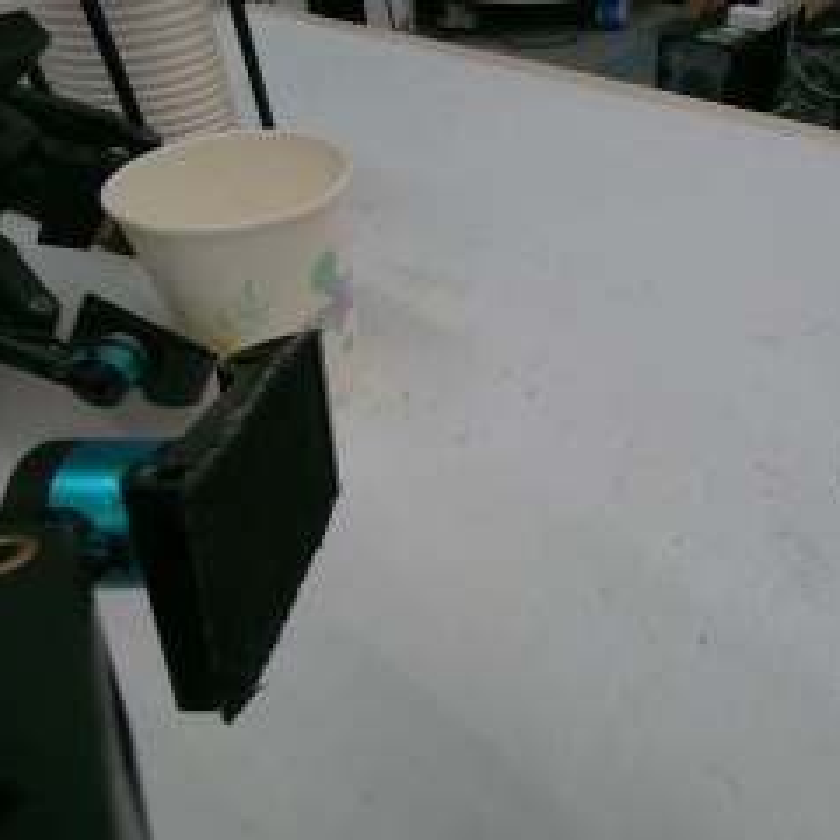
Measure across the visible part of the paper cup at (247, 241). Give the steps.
Physical span ~ 6.1 cm
Endpoints: (136, 245), (352, 238)
Span in pixels = sqrt((352 - 136)**2 + (245 - 238)**2) = 216 px
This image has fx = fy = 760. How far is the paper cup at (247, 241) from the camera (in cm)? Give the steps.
Distance from the camera = focal length * physical span / span in pixels = 760 * 6.1 / 216 = 21.5 cm
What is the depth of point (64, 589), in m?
0.061
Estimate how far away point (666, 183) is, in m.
0.400
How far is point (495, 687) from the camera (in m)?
0.192
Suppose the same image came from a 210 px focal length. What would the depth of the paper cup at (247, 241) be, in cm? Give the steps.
Distance from the camera = focal length * physical span / span in pixels = 210 * 6.1 / 216 = 5.9 cm
